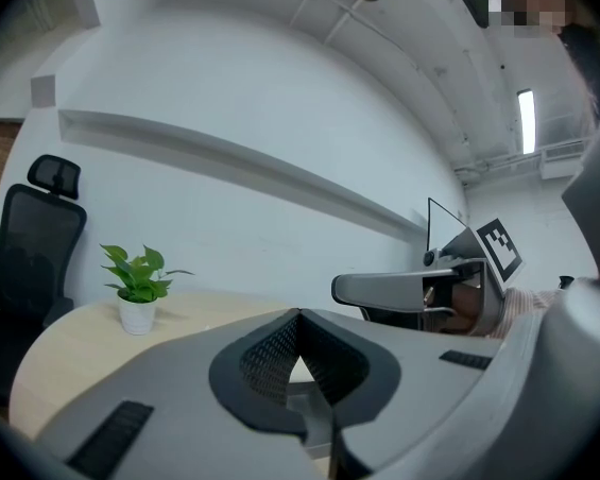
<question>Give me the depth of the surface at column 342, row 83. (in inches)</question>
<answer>39.1</answer>
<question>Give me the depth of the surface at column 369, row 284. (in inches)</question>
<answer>4.9</answer>
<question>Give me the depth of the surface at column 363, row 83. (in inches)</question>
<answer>44.3</answer>
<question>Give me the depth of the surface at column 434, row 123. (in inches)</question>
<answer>62.0</answer>
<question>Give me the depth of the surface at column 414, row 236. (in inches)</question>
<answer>61.3</answer>
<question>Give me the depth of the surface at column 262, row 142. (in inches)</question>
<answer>28.5</answer>
